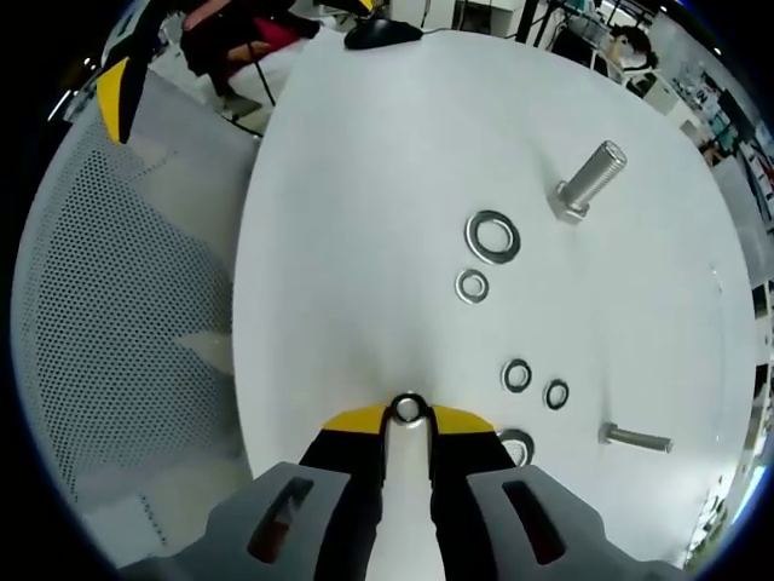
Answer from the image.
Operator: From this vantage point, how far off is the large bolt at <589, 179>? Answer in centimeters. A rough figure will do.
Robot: 11 centimeters
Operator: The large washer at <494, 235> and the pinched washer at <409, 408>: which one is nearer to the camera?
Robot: the pinched washer
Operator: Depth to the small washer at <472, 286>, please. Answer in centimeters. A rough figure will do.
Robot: 13 centimeters
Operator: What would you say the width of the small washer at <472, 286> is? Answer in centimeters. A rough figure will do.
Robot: 2 centimeters
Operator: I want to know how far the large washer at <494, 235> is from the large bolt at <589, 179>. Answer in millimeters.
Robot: 74 millimeters
